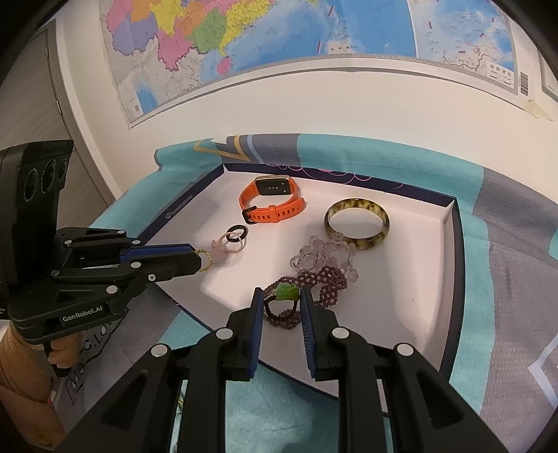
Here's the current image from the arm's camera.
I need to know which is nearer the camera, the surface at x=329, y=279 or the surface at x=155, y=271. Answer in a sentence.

Of the surface at x=155, y=271 and the surface at x=329, y=279, the one nearer the lens is the surface at x=155, y=271.

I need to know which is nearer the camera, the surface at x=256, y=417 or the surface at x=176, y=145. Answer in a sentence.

Of the surface at x=176, y=145 and the surface at x=256, y=417, the one nearer the lens is the surface at x=256, y=417.

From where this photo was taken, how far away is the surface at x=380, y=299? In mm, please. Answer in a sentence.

In camera coordinates, the surface at x=380, y=299 has a depth of 138 mm.

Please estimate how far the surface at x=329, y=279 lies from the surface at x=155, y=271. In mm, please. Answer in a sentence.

The estimated distance from the surface at x=155, y=271 to the surface at x=329, y=279 is 118 mm.

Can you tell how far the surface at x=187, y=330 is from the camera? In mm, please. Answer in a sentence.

From where the picture was taken, the surface at x=187, y=330 is about 154 mm away.

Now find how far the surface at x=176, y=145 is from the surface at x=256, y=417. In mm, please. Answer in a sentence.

As the crow flies, the surface at x=256, y=417 to the surface at x=176, y=145 is 531 mm.

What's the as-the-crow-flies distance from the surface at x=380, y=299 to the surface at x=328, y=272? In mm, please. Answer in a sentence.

Taking depth into account, the surface at x=380, y=299 and the surface at x=328, y=272 are 44 mm apart.

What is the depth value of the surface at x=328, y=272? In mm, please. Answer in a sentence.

Relative to the camera, the surface at x=328, y=272 sits at a depth of 147 mm.

